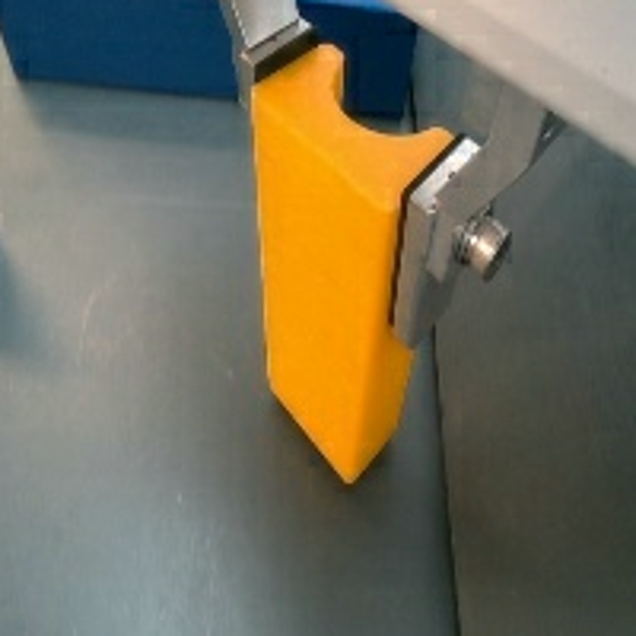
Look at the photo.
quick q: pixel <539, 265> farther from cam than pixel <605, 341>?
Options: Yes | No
Yes

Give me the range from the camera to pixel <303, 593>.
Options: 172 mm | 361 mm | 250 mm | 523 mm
172 mm

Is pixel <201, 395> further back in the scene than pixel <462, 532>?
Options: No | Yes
Yes

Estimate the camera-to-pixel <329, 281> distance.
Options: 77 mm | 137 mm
137 mm

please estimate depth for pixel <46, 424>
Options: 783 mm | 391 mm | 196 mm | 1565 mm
196 mm

